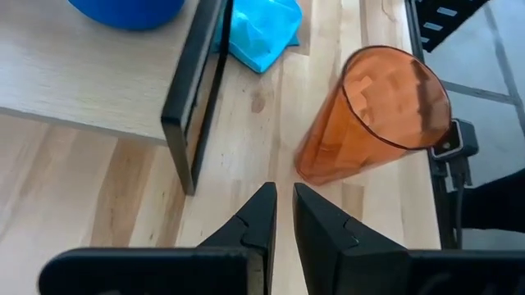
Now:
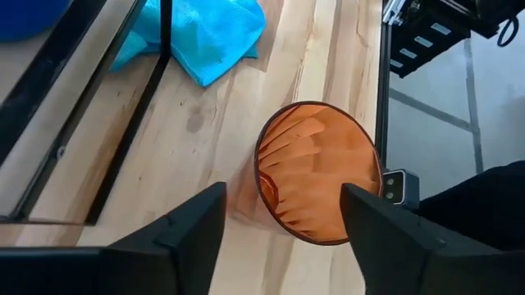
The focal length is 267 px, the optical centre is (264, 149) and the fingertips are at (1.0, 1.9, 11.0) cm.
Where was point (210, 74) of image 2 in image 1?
[264, 63]
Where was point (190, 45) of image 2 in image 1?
[244, 41]
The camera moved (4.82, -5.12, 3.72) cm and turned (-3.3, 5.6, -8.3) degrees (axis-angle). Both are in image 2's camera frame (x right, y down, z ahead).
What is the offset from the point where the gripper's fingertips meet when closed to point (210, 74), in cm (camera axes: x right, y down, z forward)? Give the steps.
Match in image 1: (264, 63)
Lens distortion: small
With the camera's turn undone = (264, 63) rotated by (3.3, -5.6, 8.3) degrees = (252, 45)
Disparity in x = 252 - 210 = 42 px
Pixels from centre = 252 - 264 = -12 px
Depth = (focal length * move right - pixels from centre * move ahead) / disparity = (267 * 4.82 - (-12) * 3.72) / 42 = (1286.94 - (-44.64)) / 42 = 1331.58 / 42 = 31.7 cm
Right of the camera = (x - centre x) * depth / focal length = (210 - 264) * 31.7 / 267 = -6.4 cm
Down from the camera = (y - centre y) * depth / focal length = (74 - 149) * 31.7 / 267 = -8.9 cm
Offset = (right, down, depth) - fingertips = (-6.4, -8.9, 31.7) - (1.0, 1.9, 11.0) = (-7.4, -10.8, 20.7) cm
Would the fingertips close on that exact spot? no
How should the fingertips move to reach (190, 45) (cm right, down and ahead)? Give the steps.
Match in image 1: (244, 41)
Lens distortion: small
With the camera's turn undone = (244, 41) rotated by (3.3, -5.6, 8.3) degrees = (234, 18)
Disparity in x = 234 - 190 = 44 px
Pixels from centre = 234 - 264 = -30 px
Depth = (focal length * move right - pixels from centre * move ahead) / disparity = (267 * 4.82 - (-30) * 3.72) / 44 = (1286.94 - (-111.6)) / 44 = 1398.54 / 44 = 31.8 cm
Right of the camera ≈ -8.8 cm
Down from the camera ≈ -12.6 cm
Offset = (right, down, depth) - fingertips = (-8.8, -12.6, 31.8) - (1.0, 1.9, 11.0) = (-9.8, -14.5, 20.8) cm
Would the fingertips close on that exact spot? no
